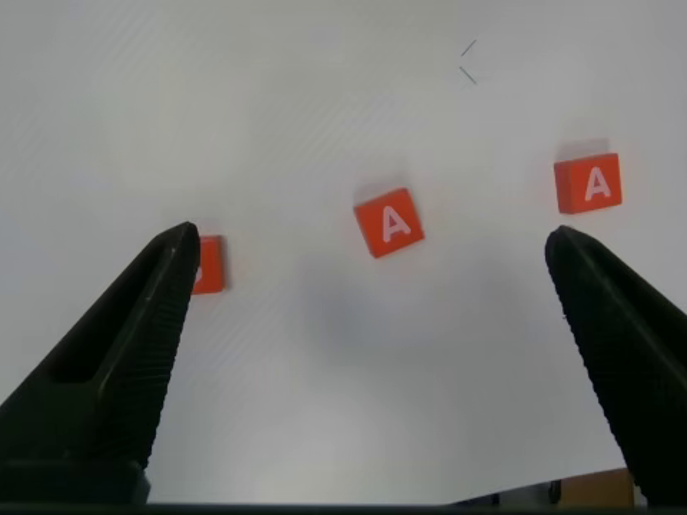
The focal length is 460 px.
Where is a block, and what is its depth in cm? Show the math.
Location: (388, 215)
Endpoints: (362, 234), (416, 211)
Size in pixels = √((416 − 362)² + (234 − 211)²) = 59 px
Real size ≈ 3.1 cm
Depth = focal length × real size / size in pixels = 460 × 3.1 / 59 = 24.2 cm
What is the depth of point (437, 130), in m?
0.26
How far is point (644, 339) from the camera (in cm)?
8.3
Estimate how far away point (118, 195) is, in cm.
24.5
